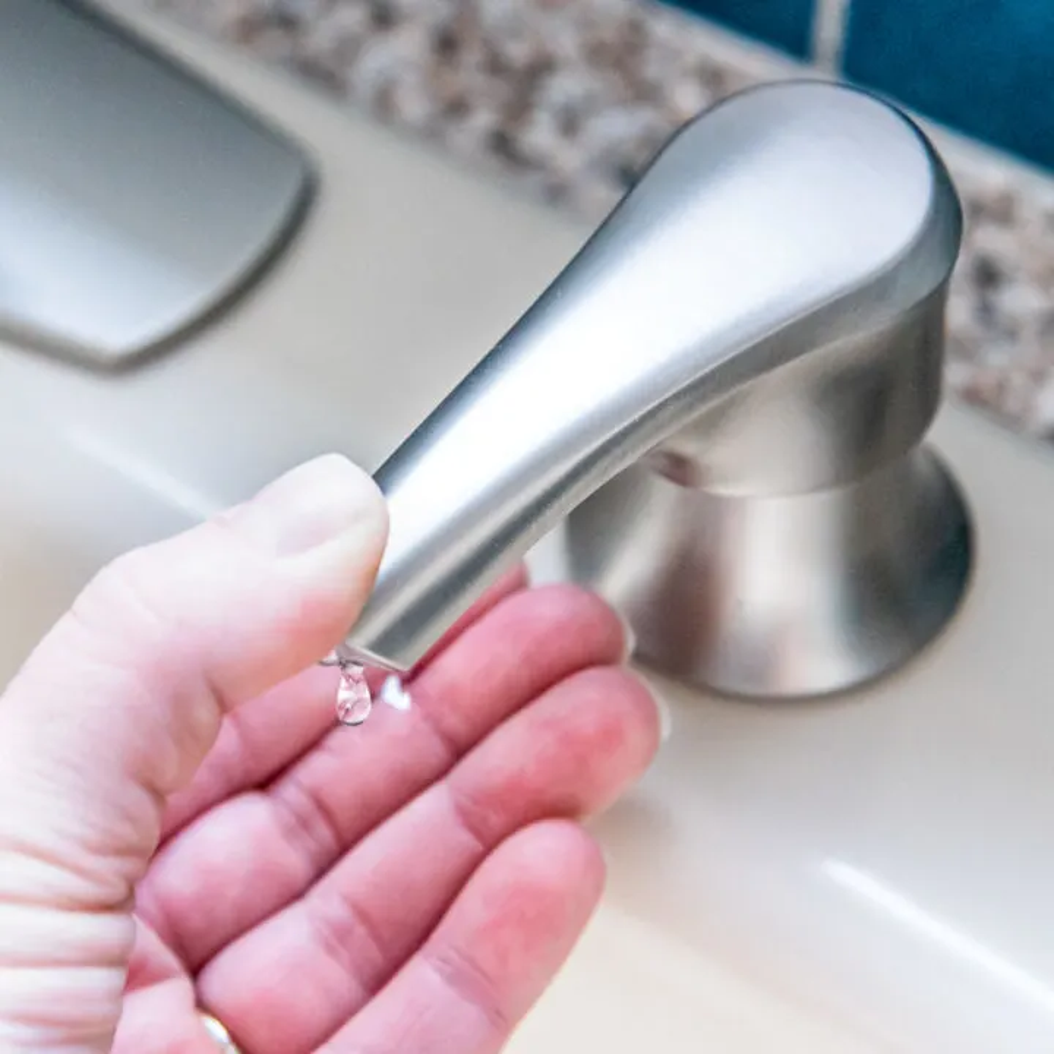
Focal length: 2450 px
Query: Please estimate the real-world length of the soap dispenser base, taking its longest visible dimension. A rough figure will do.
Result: 6 cm
